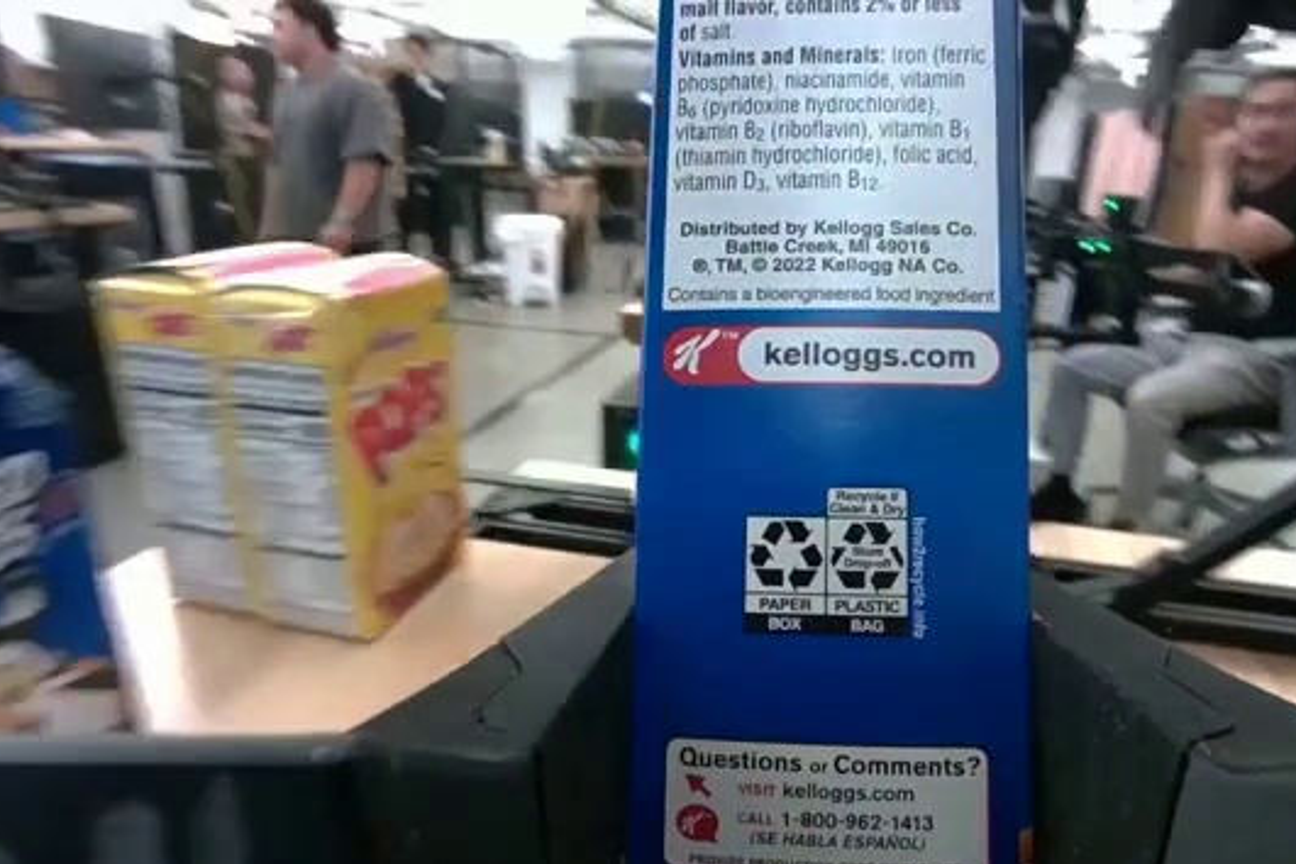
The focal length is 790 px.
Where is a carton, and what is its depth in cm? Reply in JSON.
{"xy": [338, 345], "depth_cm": 24.7}
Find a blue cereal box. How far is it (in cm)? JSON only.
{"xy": [40, 672], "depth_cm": 16.8}
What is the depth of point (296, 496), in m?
0.261
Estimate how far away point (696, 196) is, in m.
0.086
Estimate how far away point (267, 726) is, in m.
0.238
